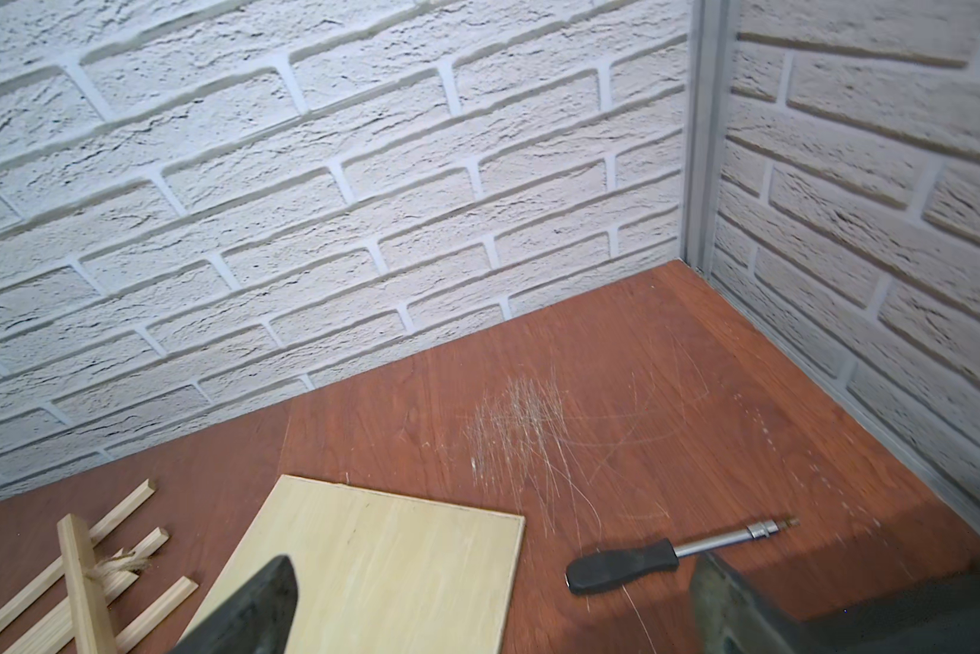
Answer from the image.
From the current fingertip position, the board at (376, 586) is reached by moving 10.9cm to the left, 24.9cm down and 16.9cm forward.
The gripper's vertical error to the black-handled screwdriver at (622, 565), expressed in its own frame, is 19.0cm down.
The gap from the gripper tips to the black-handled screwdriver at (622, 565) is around 25.8cm.
